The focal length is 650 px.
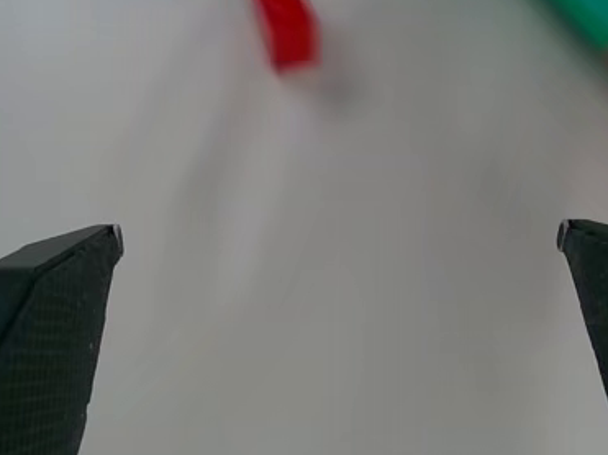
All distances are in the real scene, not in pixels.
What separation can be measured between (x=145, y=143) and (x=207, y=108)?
0.024m

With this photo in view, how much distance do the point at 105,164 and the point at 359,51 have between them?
0.095 m

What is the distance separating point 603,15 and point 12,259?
0.173 meters

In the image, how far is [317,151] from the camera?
8.16 inches

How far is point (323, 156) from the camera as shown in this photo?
0.206 meters

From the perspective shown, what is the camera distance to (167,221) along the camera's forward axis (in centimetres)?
19.8

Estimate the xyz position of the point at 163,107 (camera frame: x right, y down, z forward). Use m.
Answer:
(-0.048, -0.041, 0.218)

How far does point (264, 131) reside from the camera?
0.696 feet

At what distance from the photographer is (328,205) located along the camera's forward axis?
0.198 metres

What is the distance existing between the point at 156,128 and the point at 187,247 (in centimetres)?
4.6

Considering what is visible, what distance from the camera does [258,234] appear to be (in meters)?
0.194

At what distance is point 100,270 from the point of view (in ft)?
0.311

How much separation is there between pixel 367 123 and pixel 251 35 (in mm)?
57

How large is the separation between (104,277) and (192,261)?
94 millimetres

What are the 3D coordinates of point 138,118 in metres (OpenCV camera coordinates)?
(-0.055, -0.037, 0.215)

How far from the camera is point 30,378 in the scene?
7.1 cm

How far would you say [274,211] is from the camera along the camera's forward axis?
0.649ft

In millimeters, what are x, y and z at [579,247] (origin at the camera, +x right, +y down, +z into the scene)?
(41, 3, 97)
